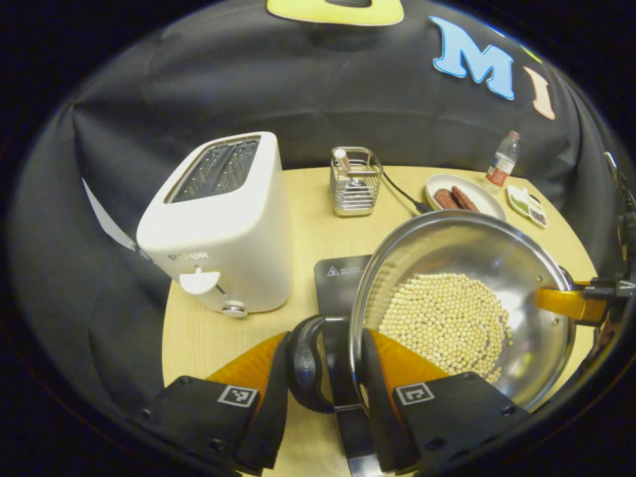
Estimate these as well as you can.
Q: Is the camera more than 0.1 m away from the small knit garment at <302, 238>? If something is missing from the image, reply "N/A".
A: N/A
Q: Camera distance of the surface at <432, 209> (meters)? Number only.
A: 0.208
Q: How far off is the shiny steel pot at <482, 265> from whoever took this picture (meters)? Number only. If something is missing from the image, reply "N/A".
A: 0.149
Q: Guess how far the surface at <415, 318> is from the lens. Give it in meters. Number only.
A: 0.139
